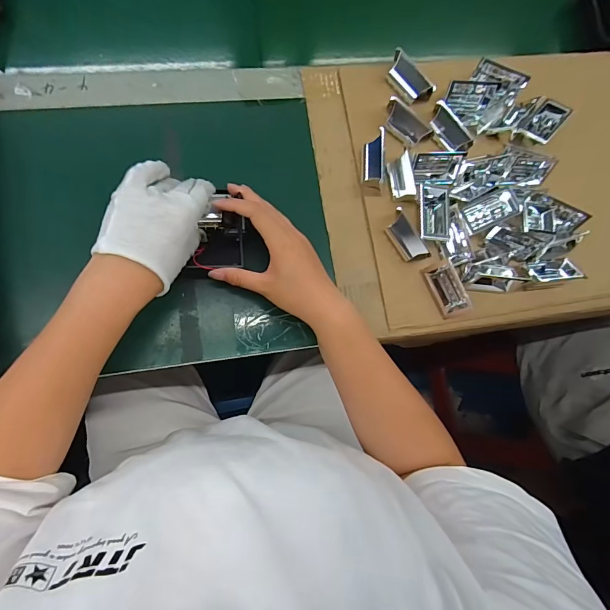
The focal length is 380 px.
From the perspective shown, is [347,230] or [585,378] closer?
[347,230]

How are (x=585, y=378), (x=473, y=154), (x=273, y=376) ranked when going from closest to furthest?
(x=473, y=154) → (x=273, y=376) → (x=585, y=378)

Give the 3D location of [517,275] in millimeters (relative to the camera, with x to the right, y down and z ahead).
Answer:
(249, -33, 480)

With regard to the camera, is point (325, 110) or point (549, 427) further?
point (549, 427)

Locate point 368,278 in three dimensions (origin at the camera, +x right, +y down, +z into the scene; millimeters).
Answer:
(70, -28, 443)

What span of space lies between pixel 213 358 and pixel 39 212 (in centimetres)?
24.8

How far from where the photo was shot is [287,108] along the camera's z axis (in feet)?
1.523

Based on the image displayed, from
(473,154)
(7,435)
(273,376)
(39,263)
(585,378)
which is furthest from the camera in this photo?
(585,378)

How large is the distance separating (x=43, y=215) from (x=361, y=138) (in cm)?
37.6

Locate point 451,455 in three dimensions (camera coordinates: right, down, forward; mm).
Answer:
(150, 158, 402)

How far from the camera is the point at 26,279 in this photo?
0.380m

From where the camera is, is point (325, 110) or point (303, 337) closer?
point (303, 337)

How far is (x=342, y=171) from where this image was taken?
1.516 ft

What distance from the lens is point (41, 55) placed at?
1.259 meters

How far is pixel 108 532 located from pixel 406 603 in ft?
0.604

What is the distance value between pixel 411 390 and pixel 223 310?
22.1 cm

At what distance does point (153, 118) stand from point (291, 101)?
6.42 inches

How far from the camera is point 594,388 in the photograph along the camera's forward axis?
711 millimetres

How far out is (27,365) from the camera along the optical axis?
11.59 inches

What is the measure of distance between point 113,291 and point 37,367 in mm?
91

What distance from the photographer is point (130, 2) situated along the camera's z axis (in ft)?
4.646

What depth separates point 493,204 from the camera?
481 millimetres

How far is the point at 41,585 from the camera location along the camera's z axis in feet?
0.637
